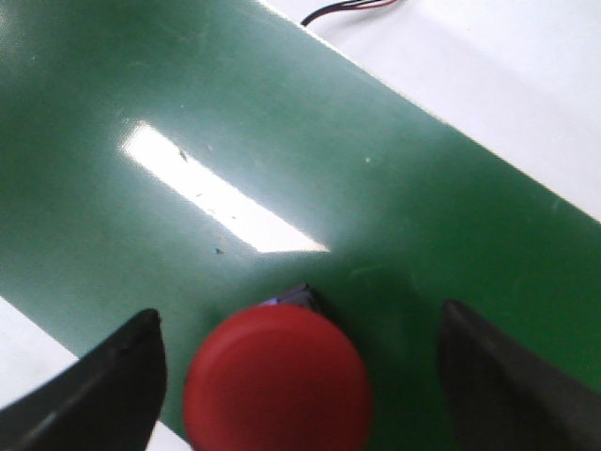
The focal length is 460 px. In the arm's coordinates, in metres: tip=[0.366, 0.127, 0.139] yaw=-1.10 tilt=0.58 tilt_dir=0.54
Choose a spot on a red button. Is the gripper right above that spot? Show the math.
Red button: at (276, 382)
Going straight down, the gripper lands at: (306, 340)
Gap right in the image: about -0.006 m
Gap up in the image: about -0.008 m
Image right, in the arm's axes = (cos(yaw), sin(yaw)) = (cos(-1.10), sin(-1.10)) = (0.454, -0.891)
Image up, in the arm's axes = (-sin(yaw), cos(yaw)) = (0.891, 0.454)
Move = gap right * image right + gap up * image up = -0.006 * (0.454, -0.891) + (-0.008) * (0.891, 0.454) = (-0.010, 0.002) m
Target = tip + move = (0.366, 0.127) + (-0.010, 0.002) = (0.356, 0.129) m
Length of the move = sqrt((-0.010)^2 + 0.002^2) = 0.010 m
Lined up (within 0.02 m)? 0.010 < 0.02, so yes
